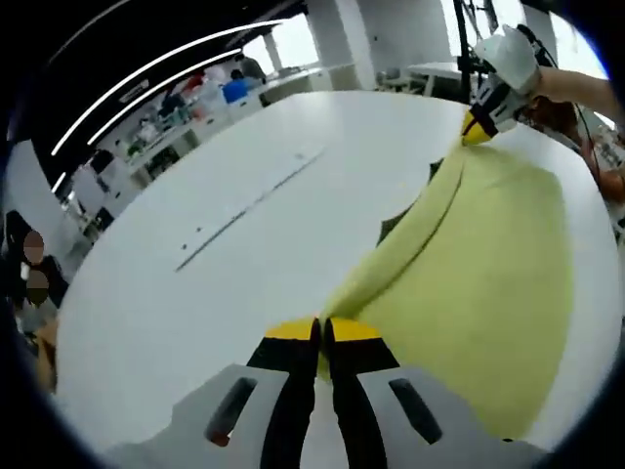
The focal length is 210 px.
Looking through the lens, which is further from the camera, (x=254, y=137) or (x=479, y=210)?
(x=254, y=137)

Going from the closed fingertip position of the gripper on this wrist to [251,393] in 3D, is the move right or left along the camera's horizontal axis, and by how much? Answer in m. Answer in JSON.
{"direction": "left", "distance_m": 0.022}

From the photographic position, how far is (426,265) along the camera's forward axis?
145 millimetres

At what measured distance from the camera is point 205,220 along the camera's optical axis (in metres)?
0.277

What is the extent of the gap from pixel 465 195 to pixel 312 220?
0.171 meters

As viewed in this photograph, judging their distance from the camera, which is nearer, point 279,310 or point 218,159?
point 279,310

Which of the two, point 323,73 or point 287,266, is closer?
point 287,266

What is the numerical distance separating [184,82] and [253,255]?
6.275 m

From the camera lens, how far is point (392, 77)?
2.299 meters

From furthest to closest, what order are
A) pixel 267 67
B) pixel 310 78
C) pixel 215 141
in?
1. pixel 267 67
2. pixel 310 78
3. pixel 215 141

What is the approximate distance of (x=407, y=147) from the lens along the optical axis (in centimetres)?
28.4

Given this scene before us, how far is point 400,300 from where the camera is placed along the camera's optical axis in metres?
0.134

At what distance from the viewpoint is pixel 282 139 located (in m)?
0.414

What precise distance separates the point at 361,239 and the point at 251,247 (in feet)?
0.385

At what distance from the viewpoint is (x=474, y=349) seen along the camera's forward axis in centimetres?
9.4

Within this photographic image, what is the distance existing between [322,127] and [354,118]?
0.077m

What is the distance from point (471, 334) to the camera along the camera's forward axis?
0.100 m

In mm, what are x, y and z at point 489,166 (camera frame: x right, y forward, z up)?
(229, 202, 87)

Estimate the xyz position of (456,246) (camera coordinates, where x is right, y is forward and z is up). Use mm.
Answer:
(113, 146, -13)

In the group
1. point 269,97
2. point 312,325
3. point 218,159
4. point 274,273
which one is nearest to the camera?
point 312,325

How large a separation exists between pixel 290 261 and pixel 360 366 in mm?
136

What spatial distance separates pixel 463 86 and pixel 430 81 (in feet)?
4.241

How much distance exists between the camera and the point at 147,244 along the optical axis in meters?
0.286

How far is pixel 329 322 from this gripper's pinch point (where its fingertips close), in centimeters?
1.9

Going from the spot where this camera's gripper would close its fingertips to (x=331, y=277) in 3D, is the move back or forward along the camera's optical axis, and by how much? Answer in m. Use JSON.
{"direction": "forward", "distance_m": 0.047}

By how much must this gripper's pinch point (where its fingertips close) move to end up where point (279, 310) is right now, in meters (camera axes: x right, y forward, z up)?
(-0.032, 0.036, -0.015)

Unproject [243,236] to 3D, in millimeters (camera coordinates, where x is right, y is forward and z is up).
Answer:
(-91, 231, -7)
